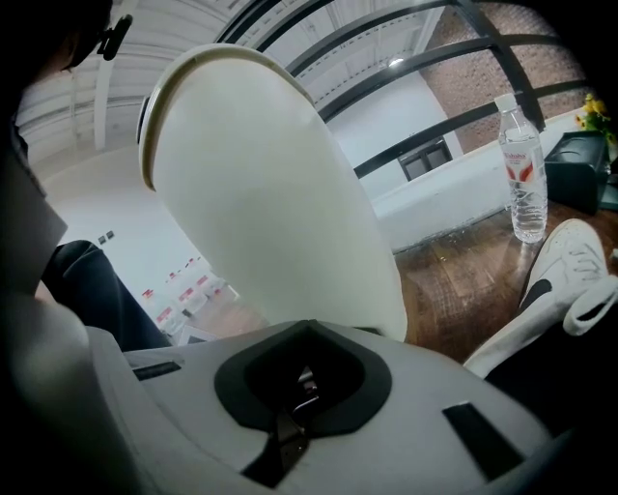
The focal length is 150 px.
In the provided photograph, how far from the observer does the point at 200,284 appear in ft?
5.398

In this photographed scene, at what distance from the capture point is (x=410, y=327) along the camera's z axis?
0.196 m

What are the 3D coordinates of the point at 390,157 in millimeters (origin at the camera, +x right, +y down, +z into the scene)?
(220, -237, 325)

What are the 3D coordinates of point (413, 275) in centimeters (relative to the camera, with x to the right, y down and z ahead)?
(23.3, 6.4, 27.9)

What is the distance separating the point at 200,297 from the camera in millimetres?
1582

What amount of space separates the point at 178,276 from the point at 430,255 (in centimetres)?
234.5

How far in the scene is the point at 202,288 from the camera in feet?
5.387

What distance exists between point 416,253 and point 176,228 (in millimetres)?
2604

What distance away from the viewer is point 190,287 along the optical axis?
1548 mm

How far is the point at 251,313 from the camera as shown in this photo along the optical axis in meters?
0.632

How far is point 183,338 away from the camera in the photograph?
0.078m

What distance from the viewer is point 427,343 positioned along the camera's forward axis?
157 millimetres
